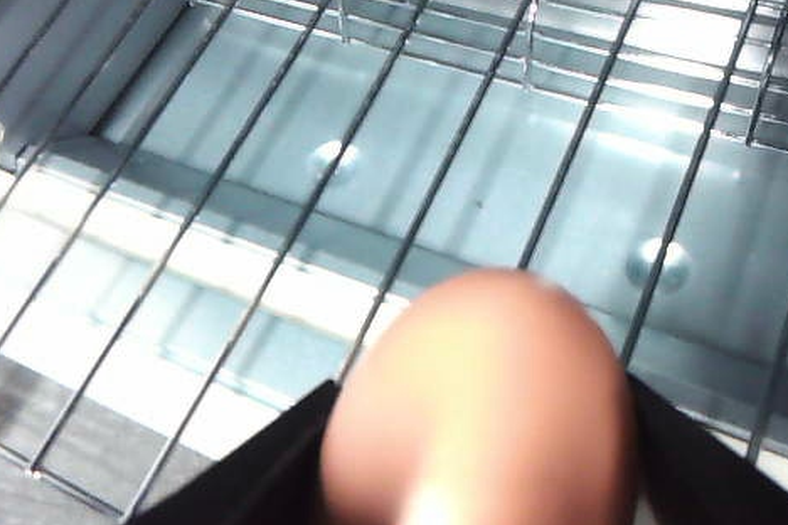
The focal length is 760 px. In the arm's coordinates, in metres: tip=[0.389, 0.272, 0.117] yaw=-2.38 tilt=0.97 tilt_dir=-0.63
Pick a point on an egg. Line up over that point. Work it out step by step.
Egg: pixel (480, 458)
Where the gripper would land: (482, 402)
Offset right in the picture ≈ 0.008 m
Offset up in the picture ≈ -0.020 m
Picture right, in the arm's axes = (cos(yaw), sin(yaw)) = (cos(-2.38), sin(-2.38)) = (-0.724, -0.690)
Picture up, in the arm's axes = (-sin(yaw), cos(yaw)) = (0.690, -0.724)
Move = offset right * picture right + offset up * picture up = 0.008 * (-0.724, -0.690) + (-0.020) * (0.690, -0.724) = (-0.020, 0.009) m
New position = tip + move = (0.389, 0.272) + (-0.020, 0.009) = (0.369, 0.281) m
Distance to move = sqrt((-0.020)^2 + 0.009^2) = 0.022 m
Lined up before moving (within 0.02 m)? 0.022 >= 0.02, so no
